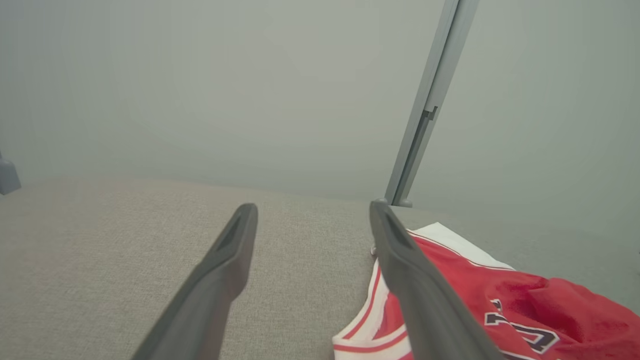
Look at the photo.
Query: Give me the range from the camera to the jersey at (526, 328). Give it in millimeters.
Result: 239 mm.
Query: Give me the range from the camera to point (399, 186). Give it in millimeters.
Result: 784 mm.
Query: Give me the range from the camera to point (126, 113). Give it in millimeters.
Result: 620 mm.
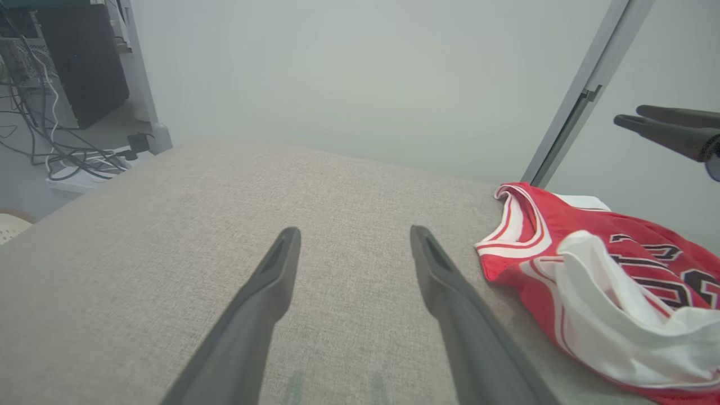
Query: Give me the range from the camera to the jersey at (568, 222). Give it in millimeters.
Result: 311 mm.
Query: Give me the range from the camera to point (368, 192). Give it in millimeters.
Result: 329 mm.
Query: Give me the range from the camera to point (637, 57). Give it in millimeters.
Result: 502 mm.
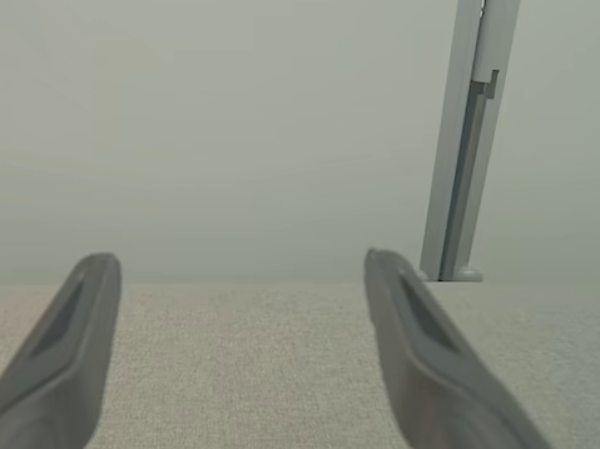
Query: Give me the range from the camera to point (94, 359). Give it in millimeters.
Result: 86 mm.
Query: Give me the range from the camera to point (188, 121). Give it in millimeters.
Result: 701 mm.
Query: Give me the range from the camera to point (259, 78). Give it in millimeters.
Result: 697 mm.
